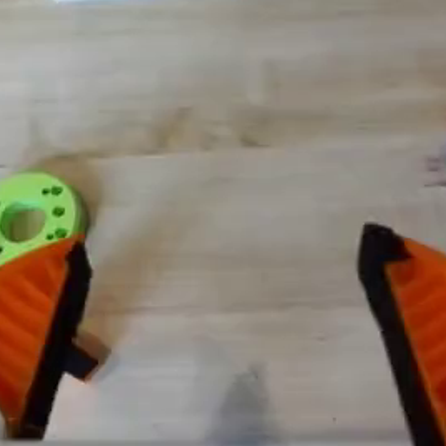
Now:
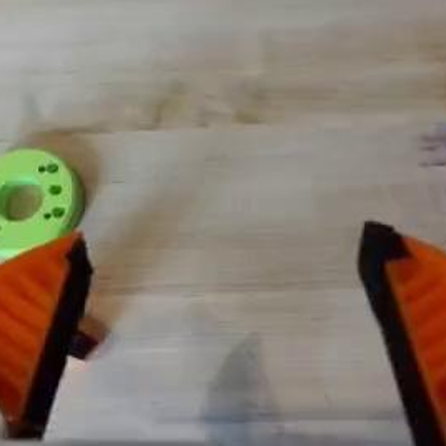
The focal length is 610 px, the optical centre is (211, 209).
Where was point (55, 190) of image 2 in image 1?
[58, 212]
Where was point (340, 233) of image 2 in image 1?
[345, 253]
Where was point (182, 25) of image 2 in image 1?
[186, 55]
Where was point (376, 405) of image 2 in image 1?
[385, 426]
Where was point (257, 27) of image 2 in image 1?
[259, 55]
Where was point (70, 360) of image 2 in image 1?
[70, 375]
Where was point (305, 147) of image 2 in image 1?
[308, 169]
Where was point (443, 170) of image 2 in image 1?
out of view
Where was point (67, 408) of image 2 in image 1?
[65, 433]
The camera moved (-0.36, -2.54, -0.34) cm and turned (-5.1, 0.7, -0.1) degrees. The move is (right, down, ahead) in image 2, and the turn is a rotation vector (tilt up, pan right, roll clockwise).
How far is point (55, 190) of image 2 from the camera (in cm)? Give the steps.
Same point in image 1: (58, 212)
Lens distortion: small
Corrected for the turn = (58, 212) rotated by (5.1, -0.7, 0.1) degrees = (50, 157)
Parallax in y = 157 - 190 = -33 px
Pixels from centre = 157 - 209 = -52 px
Depth = (focal length * move down - pixels from centre * move ahead) / parallax = (610 * (-2.54) - (-52) * (-0.34)) / (-33) = (-1549.4 - 17.68) / (-33) = -1567.08 / (-33) = 47.5 cm
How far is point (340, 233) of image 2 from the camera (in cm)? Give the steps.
Same point in image 1: (345, 253)
Lens distortion: small
Corrected for the turn = (345, 253) rotated by (5.1, -0.7, 0.1) degrees = (337, 199)
Parallax in y = 199 - 233 = -34 px
Pixels from centre = 199 - 209 = -10 px
Depth = (focal length * move down - pixels from centre * move ahead) / parallax = (610 * (-2.54) - (-10) * (-0.34)) / (-34) = (-1549.4 - 3.4) / (-34) = -1552.8 / (-34) = 45.7 cm
